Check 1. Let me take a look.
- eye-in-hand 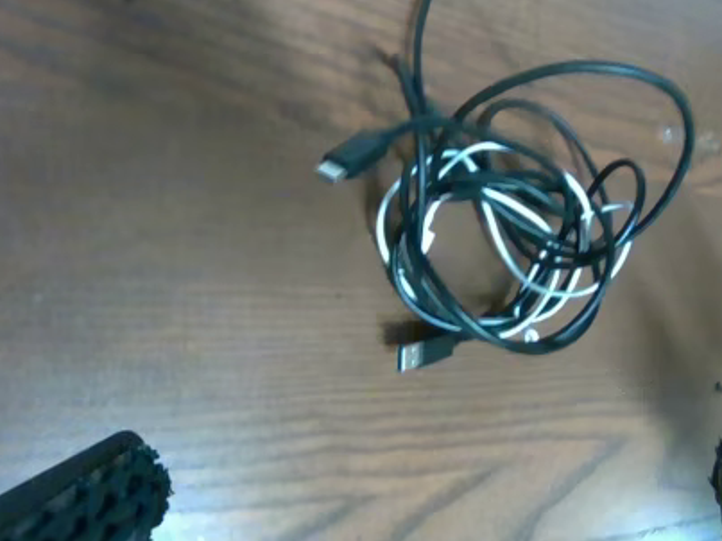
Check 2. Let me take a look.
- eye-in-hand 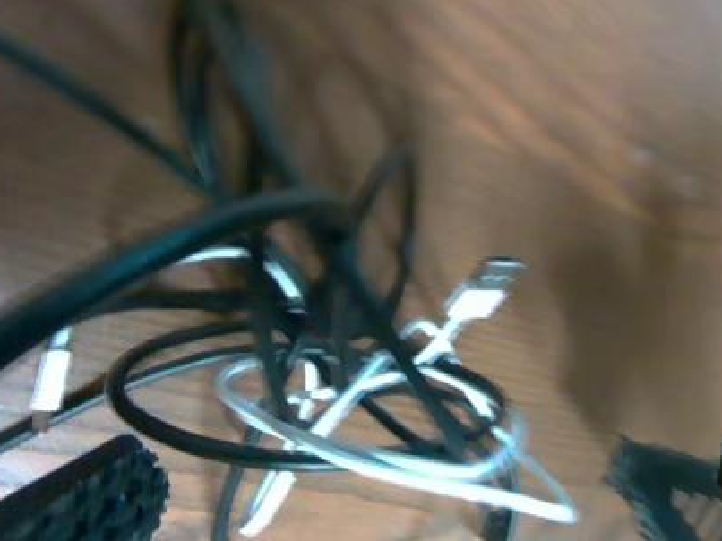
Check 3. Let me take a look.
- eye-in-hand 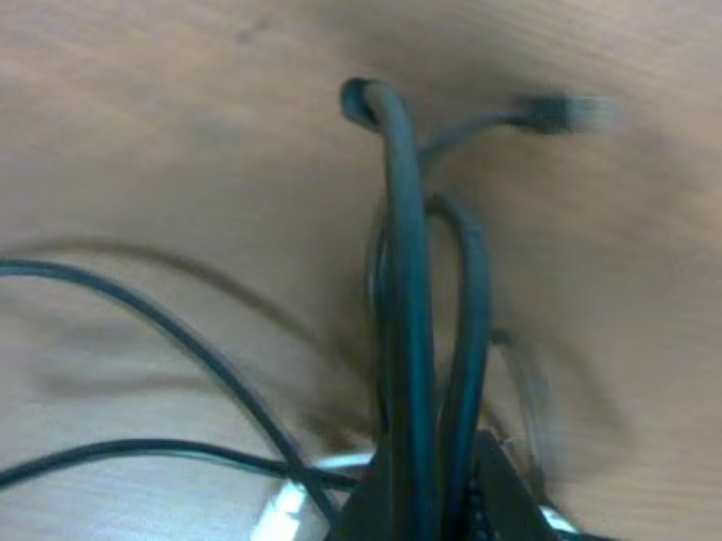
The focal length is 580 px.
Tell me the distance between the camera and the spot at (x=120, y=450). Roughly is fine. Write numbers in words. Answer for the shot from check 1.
Nine centimetres.
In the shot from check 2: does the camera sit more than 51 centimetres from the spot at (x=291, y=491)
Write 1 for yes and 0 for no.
0
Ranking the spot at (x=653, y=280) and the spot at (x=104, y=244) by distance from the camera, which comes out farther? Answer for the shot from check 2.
The spot at (x=653, y=280).
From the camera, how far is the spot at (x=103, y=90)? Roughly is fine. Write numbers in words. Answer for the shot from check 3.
Twenty-two centimetres.
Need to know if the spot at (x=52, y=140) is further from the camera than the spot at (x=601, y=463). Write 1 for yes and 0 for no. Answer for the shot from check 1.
0
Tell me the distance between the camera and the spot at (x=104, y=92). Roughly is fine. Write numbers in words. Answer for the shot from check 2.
Nineteen centimetres.
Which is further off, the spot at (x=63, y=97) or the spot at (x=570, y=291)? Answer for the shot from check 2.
The spot at (x=570, y=291).
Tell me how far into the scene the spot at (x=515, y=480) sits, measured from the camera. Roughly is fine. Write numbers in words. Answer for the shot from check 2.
Twenty-nine centimetres.
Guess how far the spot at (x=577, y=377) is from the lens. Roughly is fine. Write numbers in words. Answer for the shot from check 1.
Thirty-six centimetres.
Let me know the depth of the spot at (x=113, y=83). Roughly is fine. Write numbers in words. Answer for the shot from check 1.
Twenty-five centimetres.
